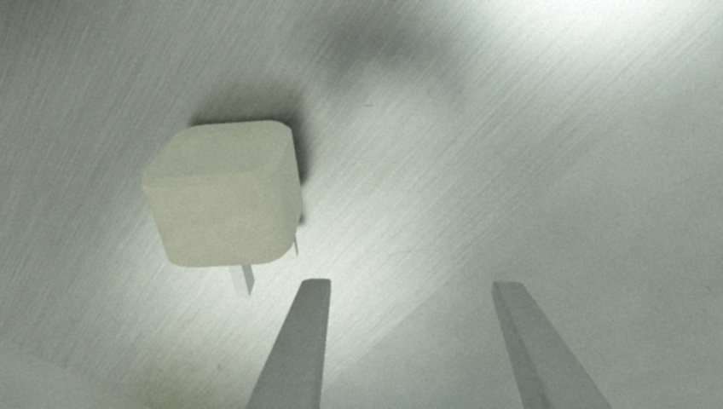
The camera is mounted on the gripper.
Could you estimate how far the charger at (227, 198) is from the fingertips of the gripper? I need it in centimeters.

about 5.2 cm

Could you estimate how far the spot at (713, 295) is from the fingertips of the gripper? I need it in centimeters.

about 14.6 cm

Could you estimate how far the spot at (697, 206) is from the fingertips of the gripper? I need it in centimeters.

about 12.0 cm

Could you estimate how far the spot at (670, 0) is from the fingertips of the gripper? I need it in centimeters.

about 10.7 cm

